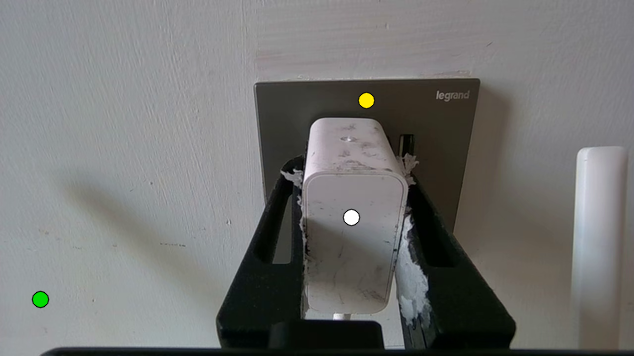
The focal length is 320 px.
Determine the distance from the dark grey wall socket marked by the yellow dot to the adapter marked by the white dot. roughly 6.0 centimetres
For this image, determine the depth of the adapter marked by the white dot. roughly 10.0 centimetres
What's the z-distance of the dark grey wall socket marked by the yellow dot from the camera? roughly 13.8 centimetres
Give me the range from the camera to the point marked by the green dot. roughly 19.7 centimetres
